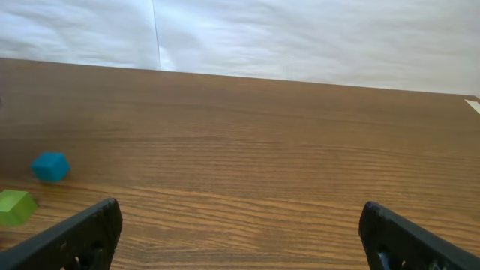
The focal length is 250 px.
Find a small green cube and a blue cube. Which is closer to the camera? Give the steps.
Small green cube: pixel (17, 202), depth ≈ 26.0 cm
Blue cube: pixel (50, 167), depth ≈ 30.5 cm
Compare the depths: 26.0 < 30.5
Answer: small green cube
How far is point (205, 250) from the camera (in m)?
0.252
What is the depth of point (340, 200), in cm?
31.3
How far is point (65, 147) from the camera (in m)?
0.370
